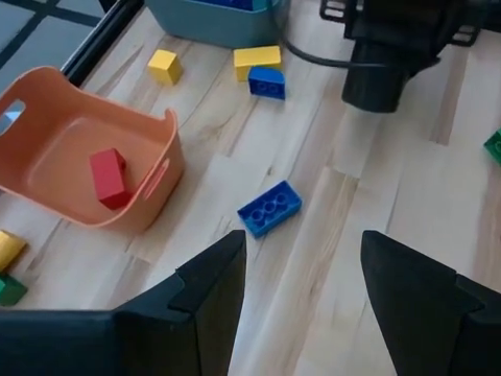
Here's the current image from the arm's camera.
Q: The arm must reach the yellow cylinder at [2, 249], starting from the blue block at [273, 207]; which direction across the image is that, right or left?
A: left
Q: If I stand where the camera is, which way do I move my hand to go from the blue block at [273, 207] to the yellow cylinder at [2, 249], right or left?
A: left
